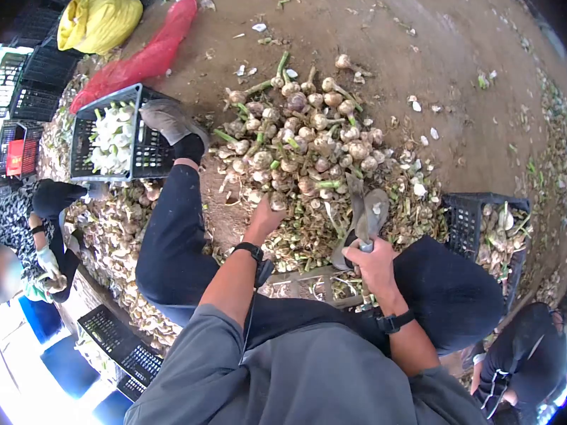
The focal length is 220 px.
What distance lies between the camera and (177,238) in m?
0.435

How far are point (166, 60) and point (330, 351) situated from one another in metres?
1.094

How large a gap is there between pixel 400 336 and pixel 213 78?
92.3 centimetres

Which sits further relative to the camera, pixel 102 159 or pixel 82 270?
pixel 82 270

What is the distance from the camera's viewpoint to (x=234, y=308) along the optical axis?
12.96 inches

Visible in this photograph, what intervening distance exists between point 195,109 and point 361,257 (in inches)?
28.67

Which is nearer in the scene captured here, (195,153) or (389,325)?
(389,325)

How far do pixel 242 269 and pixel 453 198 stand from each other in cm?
67.0

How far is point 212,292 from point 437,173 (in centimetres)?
77.1

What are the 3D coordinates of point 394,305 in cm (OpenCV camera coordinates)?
(19.4, 16.0, 32.0)

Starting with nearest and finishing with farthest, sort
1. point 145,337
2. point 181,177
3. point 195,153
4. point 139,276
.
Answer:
point 139,276 → point 181,177 → point 195,153 → point 145,337

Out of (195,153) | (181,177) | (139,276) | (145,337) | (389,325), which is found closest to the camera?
(389,325)

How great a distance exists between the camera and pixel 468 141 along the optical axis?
585mm

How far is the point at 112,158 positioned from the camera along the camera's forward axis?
0.579 metres

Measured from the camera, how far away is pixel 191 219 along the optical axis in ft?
1.603

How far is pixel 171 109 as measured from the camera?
0.516 m

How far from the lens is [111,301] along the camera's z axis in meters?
0.882

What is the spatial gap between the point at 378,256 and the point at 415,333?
16.5cm

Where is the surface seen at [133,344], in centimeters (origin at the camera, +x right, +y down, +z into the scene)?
(-80.5, 69.8, 79.8)

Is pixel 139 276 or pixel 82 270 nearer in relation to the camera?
pixel 139 276

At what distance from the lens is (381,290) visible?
0.337m

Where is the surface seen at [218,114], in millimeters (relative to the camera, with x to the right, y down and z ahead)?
(-229, -349, 692)

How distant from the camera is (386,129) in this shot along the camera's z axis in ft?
2.036
